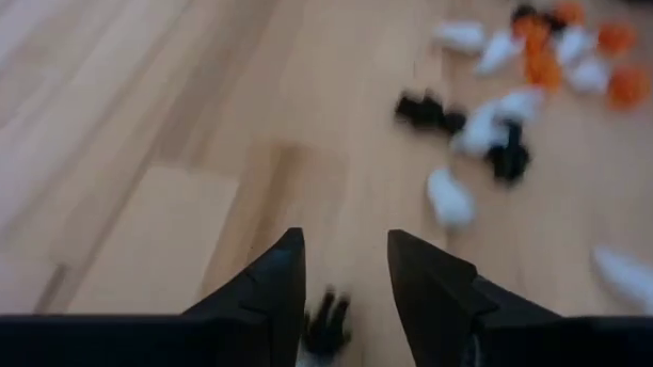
The spot at (293, 334) is how far from the camera (centimetres)?
8.4
The spot at (258, 70) is how far from the camera (centimetres)?
18.9
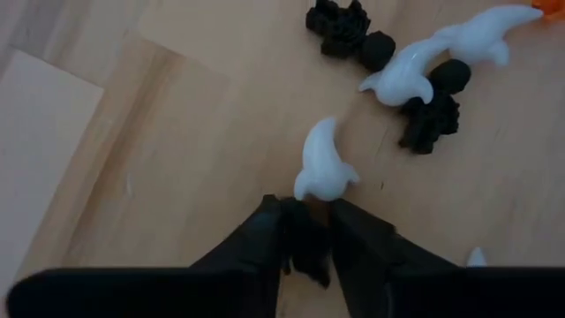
The spot at (34, 265) is how far from the camera (centimetres)?
11.0
The spot at (417, 116) is how far from the camera (centimetres)?
9.9
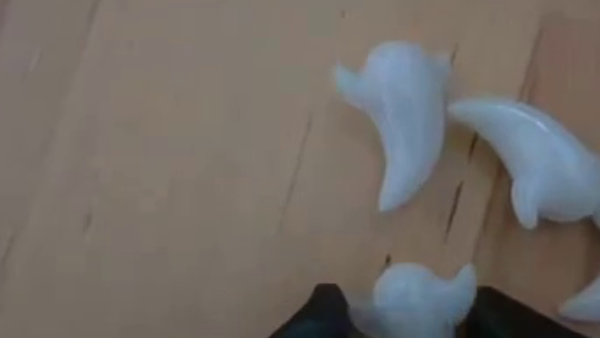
The spot at (219, 175) is how far from the camera (centimetres)?
11.1
The spot at (437, 212) is how far from the camera (centimetres)?
10.4
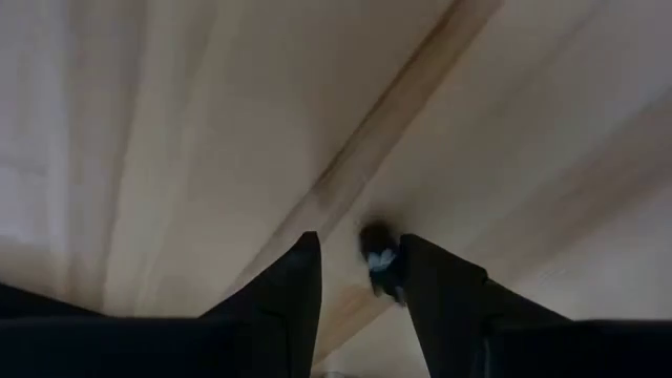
The spot at (575, 184) is how far from the camera (centimetres)?
9.8
The spot at (500, 129) is how far from the camera (centimetres)?
9.0
